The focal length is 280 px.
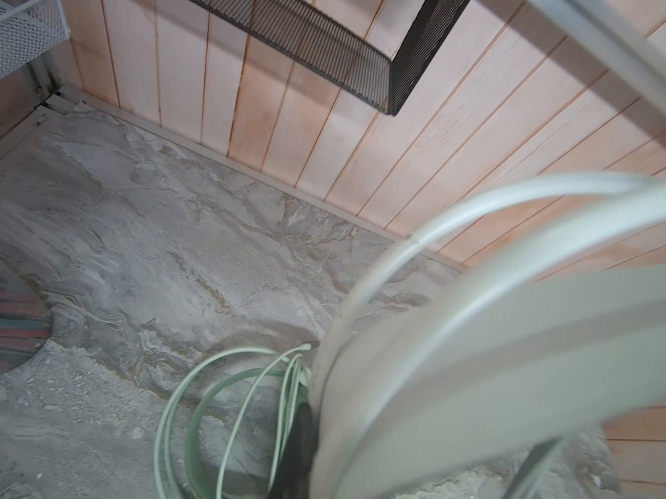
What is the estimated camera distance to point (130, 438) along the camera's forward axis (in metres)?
0.274

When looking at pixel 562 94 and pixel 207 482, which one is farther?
pixel 562 94

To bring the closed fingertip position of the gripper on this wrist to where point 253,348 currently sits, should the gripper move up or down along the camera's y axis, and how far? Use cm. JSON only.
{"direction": "down", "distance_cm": 6.6}

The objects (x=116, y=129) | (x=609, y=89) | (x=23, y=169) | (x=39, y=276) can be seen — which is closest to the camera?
(x=39, y=276)

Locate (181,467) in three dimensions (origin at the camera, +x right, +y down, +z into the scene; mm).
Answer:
(-161, 216, 281)

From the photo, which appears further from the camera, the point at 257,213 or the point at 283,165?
the point at 283,165

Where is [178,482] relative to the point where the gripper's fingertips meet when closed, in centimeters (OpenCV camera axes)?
(-15.5, 17.3, 18.3)

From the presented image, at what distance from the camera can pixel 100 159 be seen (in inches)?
15.51

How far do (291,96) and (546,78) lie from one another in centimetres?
34.5

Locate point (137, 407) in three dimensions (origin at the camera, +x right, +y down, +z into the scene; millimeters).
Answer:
(-213, 160, 287)

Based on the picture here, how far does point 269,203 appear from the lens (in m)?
0.488

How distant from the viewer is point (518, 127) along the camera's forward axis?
1.434 ft

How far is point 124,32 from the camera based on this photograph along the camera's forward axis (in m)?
0.384

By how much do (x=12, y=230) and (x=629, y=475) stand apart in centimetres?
110.9

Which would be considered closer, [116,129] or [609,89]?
[609,89]

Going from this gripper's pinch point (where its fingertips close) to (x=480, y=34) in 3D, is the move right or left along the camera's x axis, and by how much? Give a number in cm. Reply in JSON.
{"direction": "right", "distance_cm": 18.4}

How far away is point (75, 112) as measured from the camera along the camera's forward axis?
41.0cm

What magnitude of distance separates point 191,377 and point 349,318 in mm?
313

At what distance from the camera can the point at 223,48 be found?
389 mm

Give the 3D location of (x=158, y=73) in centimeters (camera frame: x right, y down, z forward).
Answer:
(-26.9, -25.2, 42.1)

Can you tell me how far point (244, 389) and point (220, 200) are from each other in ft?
0.892

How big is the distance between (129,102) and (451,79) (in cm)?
50.9

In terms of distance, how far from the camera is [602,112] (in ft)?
1.344

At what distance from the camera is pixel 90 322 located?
0.992ft

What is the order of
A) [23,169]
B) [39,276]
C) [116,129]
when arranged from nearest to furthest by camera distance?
1. [39,276]
2. [23,169]
3. [116,129]

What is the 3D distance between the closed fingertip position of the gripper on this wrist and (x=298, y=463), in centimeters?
2.8

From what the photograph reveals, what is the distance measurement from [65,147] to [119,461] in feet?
1.284
